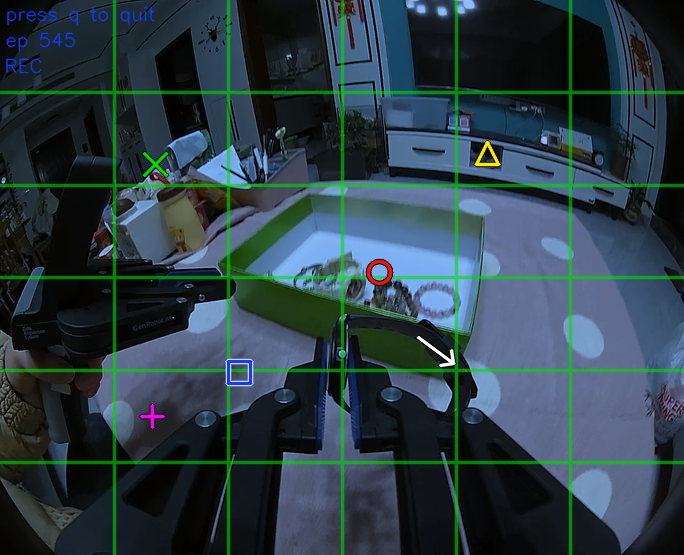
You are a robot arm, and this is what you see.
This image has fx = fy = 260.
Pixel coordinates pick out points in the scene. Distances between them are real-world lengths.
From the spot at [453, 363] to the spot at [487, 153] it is 196 cm.
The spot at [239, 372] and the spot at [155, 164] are 389 cm apart.
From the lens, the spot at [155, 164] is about 277 cm away.
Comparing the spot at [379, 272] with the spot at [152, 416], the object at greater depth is the spot at [379, 272].
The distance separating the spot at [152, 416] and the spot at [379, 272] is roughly 34 cm.
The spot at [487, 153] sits 152 cm from the camera.
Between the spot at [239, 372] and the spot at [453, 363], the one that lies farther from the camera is the spot at [239, 372].
